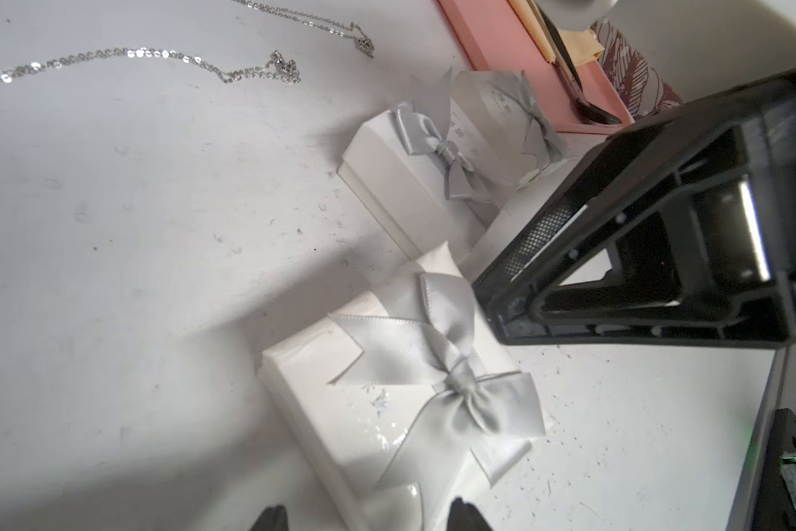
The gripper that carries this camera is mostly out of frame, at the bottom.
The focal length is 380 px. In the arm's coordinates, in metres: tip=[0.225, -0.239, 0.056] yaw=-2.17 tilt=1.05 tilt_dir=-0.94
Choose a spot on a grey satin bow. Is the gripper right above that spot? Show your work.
Grey satin bow: pixel (463, 387)
Where the gripper would land: (301, 521)
Gap right in the picture ≈ 0.030 m
Gap up in the picture ≈ 0.035 m
Picture right, in the arm's axes = (cos(yaw), sin(yaw)) = (cos(-2.17), sin(-2.17)) = (-0.564, -0.826)
Picture up, in the arm's axes = (-sin(yaw), cos(yaw)) = (0.826, -0.564)
Move = gap right × picture right + gap up × picture up = 0.030 × (-0.564, -0.826) + 0.035 × (0.826, -0.564) = (0.012, -0.045) m
Target = tip + move = (0.225, -0.239) + (0.012, -0.045) = (0.237, -0.284) m
Length of the move = √(0.012² + (-0.045)²) = 0.047 m
Lined up (within 0.02 m)? 0.047 ≥ 0.02, so no
